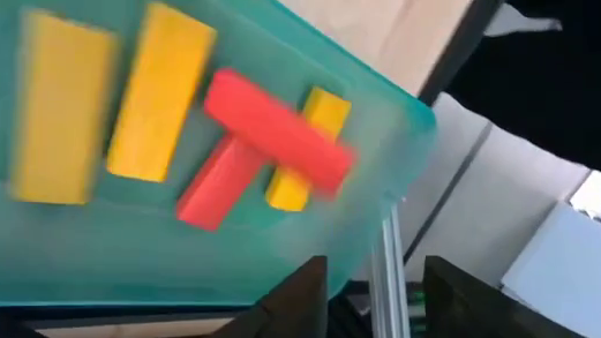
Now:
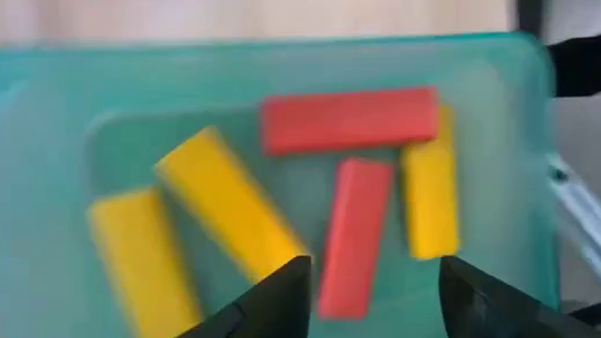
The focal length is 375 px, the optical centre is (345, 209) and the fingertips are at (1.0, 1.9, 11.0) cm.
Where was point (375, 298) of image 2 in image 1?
[223, 220]
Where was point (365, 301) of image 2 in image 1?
[216, 222]
